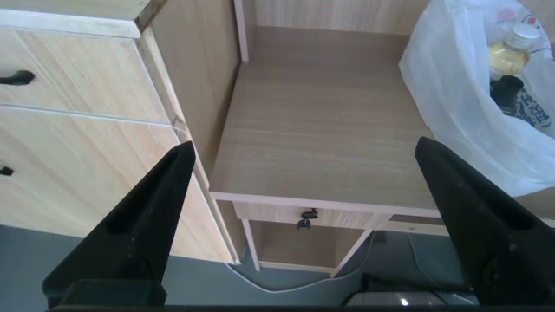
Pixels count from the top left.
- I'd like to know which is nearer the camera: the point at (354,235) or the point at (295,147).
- the point at (295,147)
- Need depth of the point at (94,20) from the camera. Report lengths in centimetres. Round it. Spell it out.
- twenty-six centimetres
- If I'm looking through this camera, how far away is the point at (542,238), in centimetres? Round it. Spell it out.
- eight centimetres
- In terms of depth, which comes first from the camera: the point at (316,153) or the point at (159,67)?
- the point at (159,67)
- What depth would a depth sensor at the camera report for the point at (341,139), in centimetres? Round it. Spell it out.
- forty-nine centimetres
